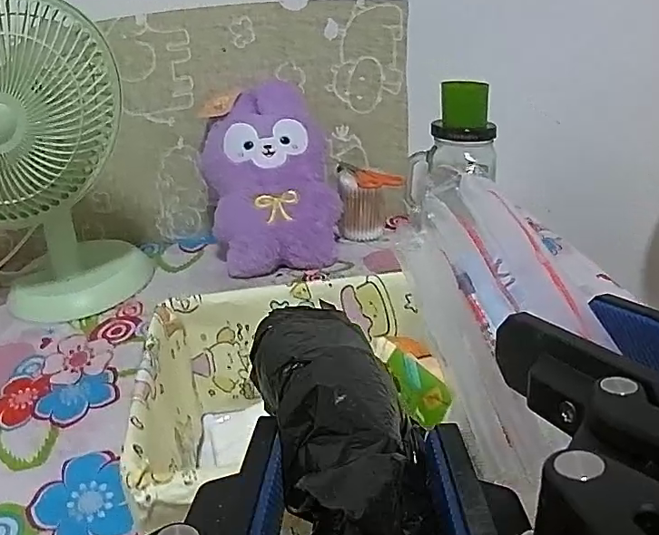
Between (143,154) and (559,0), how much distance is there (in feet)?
1.920

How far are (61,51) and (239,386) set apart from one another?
1.011ft

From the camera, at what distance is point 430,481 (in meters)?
0.101

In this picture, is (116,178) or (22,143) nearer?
(22,143)

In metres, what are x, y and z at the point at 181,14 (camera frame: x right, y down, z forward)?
(-0.174, -0.298, 0.593)

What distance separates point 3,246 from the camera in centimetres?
64.7

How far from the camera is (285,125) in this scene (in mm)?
601

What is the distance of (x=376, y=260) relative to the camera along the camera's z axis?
60.7cm

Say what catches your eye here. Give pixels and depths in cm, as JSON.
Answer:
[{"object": "yellow cartoon-print fabric box", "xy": [166, 383], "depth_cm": 29.1}, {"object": "green desk fan", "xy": [12, 147], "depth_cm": 40.5}, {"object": "pack", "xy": [475, 274], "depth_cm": 15.9}, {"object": "purple plush", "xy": [270, 179], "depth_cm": 57.3}]

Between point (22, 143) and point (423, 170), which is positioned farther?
point (423, 170)

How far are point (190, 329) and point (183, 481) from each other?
0.150m

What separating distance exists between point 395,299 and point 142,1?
47.9 centimetres

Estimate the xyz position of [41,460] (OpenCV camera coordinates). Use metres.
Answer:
(-0.204, 0.133, 0.339)

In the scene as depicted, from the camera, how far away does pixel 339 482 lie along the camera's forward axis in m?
0.095

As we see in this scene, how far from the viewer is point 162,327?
31.4cm

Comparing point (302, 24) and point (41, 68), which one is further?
point (302, 24)

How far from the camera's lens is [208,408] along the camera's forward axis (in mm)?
360

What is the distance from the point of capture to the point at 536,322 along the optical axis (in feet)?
0.395
